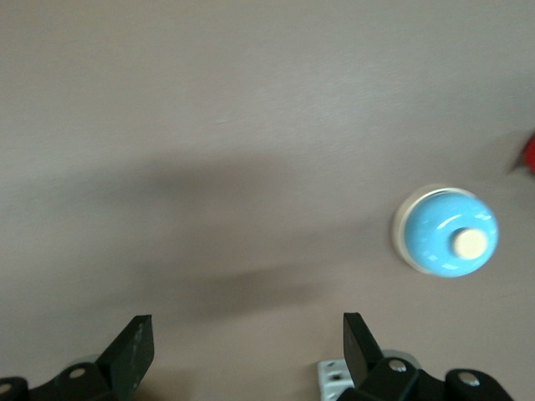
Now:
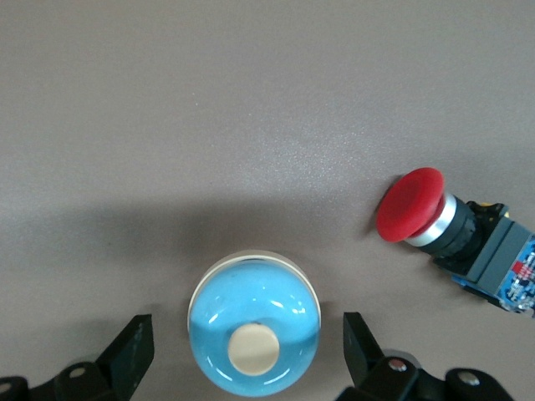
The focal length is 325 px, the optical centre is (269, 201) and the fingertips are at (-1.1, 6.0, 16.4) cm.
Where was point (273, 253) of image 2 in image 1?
[451, 187]
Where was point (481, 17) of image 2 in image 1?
out of view
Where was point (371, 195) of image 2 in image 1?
[519, 141]
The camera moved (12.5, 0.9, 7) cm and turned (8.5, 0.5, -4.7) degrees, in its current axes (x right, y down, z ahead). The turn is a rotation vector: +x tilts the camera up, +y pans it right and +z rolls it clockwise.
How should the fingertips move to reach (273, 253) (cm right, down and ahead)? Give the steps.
Same point in image 1: (451, 187)
Lens distortion: small
With the camera's turn undone = (451, 187) rotated by (-8.5, -0.5, 4.7) degrees = (447, 250)
Shift in x = 447 − 273 = 174 px
Pixels from centre = 447 − 269 = 178 px
Depth = (focal length × move right − pixels from centre × move ahead) ÷ shift = (325 × 12.5 − 178 × 7) ÷ 174 = (4062.5 − 1246) ÷ 174 = 2816.5 ÷ 174 = 16.2 cm
Right of the camera = (x − centre x) × depth ÷ focal length = (273 − 269) × 16.2 ÷ 325 = 0.2 cm
Down from the camera = (y − centre y) × depth ÷ focal length = (253 − 201) × 16.2 ÷ 325 = 2.6 cm
Offset = (right, down, depth) − fingertips = (0.2, 2.6, 16.2) − (-1.1, 6.0, 16.4) = (1.3, -3.4, -0.2) cm
Is that point where the fingertips would close? no
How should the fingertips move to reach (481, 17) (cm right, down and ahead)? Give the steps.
Same point in image 1: out of view, so can't triangulate
Depth ≈ 16.0 cm
Right of the camera ≈ 10.6 cm
Down from the camera ≈ -9.2 cm
Offset = (right, down, depth) − fingertips = (10.6, -9.2, 16.0) − (-1.1, 6.0, 16.4) = (11.7, -15.2, -0.4) cm
Is that point where the fingertips would close? no
